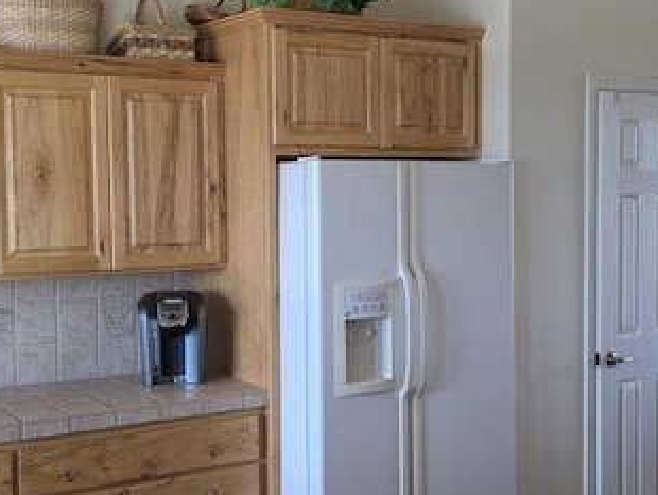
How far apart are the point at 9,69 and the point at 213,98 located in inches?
28.6

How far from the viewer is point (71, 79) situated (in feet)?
11.8

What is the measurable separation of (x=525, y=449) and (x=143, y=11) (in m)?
2.22

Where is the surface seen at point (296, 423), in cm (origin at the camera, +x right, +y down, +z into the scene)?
(-11, 60, 360)

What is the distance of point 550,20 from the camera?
4.01 metres

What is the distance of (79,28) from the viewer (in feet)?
12.0

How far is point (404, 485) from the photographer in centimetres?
363

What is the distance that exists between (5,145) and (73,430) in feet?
3.13

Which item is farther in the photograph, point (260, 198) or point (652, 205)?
point (652, 205)

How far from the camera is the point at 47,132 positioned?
355 cm

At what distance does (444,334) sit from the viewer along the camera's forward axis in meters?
3.70

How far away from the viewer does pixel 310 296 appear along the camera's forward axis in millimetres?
3461

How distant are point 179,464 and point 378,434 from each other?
2.22ft

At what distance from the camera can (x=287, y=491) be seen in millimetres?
3669

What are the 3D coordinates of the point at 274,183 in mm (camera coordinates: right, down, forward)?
(-185, -220, 3629)

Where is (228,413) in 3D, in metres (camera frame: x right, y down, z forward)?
(-0.35, 0.57, 3.64)

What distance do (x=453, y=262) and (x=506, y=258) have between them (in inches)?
9.7

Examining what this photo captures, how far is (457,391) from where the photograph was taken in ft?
12.3

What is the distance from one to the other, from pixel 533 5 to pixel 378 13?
679 millimetres

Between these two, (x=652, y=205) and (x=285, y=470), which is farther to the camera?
(x=652, y=205)
